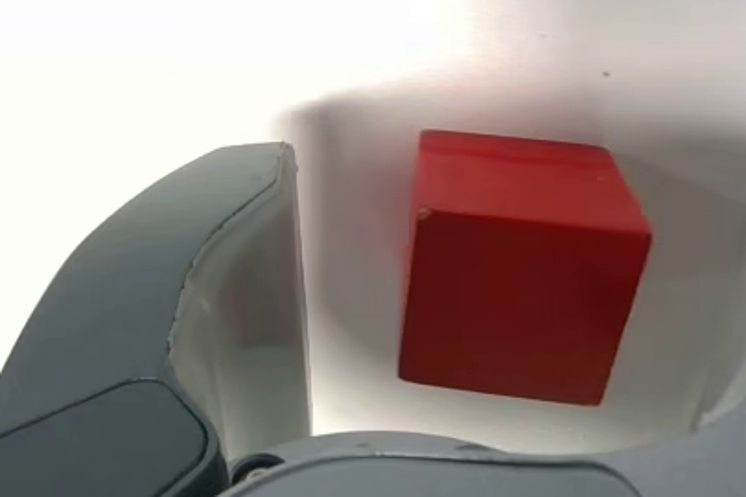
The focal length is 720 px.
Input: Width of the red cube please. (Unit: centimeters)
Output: 3.9 centimeters.
